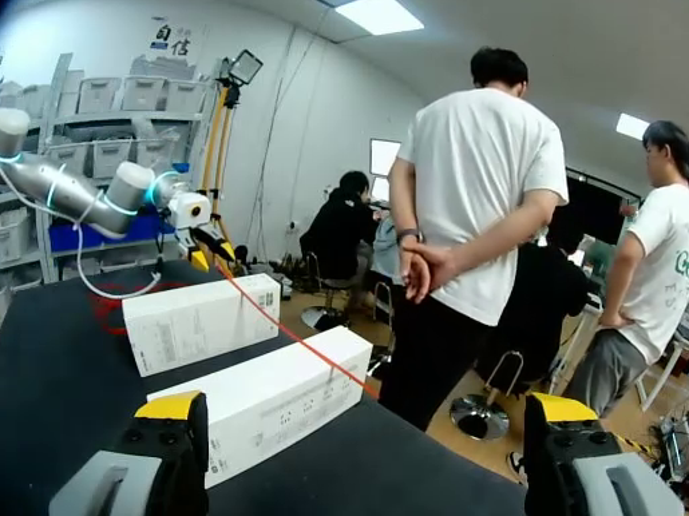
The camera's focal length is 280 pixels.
[INFO] measured depth of the spot at (x=276, y=499): 0.7 feet
[INFO] depth of the spot at (x=320, y=170): 10.3 feet
[INFO] dist the spot at (x=320, y=170) to the spot at (x=280, y=111): 2.8 feet
[INFO] camera-to-spot at (x=236, y=243) distance: 8.6 feet
[INFO] larger camera distance the spot at (x=280, y=111) or the spot at (x=252, y=321): the spot at (x=280, y=111)
